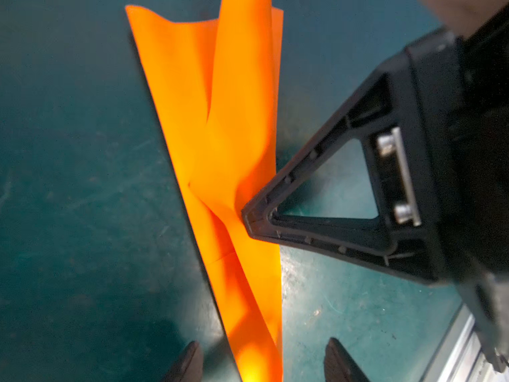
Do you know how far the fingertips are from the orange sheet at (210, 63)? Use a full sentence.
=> From the end effector fingertips to the orange sheet at (210, 63) it is 12.3 centimeters.
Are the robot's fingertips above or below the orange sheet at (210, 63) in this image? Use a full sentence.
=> The robot's fingertips appear below the orange sheet at (210, 63) in the image.
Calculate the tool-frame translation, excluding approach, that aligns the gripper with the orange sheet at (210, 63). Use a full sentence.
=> To line the gripper up with the orange sheet at (210, 63) in its own frame, it should move 2.4 centimeters left and 10.0 centimeters up.
